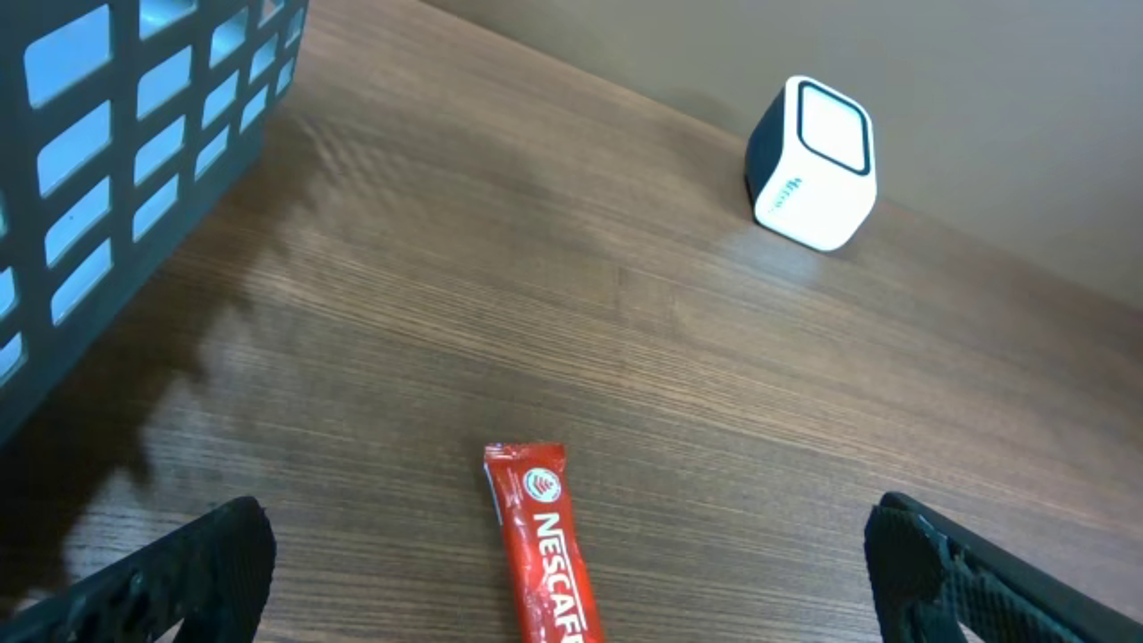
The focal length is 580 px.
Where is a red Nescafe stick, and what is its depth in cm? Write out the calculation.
Location: (522, 465)
Opposite edges: (508, 551), (573, 537)
Apparent size = √((573 − 508)² + (551 − 537)²) = 66 px
Actual size ≈ 2.4 cm
Distance from the camera = focal length × actual size ÷ apparent size = 580 × 2.4 ÷ 66 = 21.1 cm
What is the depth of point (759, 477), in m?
0.284
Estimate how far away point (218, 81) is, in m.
0.186
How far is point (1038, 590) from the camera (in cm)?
6.5
